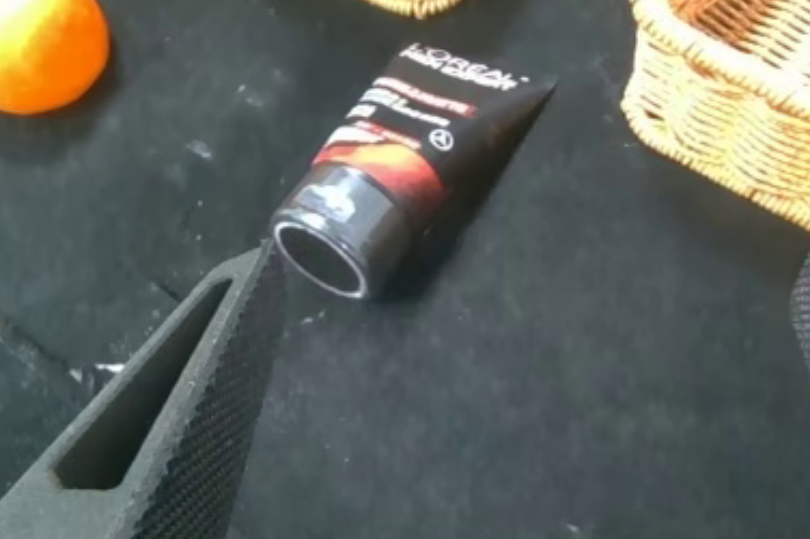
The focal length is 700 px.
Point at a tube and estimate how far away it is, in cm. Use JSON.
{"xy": [440, 113], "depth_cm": 28.2}
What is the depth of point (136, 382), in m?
0.092
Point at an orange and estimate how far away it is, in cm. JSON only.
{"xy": [9, 16], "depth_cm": 30.4}
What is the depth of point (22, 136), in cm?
34.1
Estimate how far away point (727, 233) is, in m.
0.273
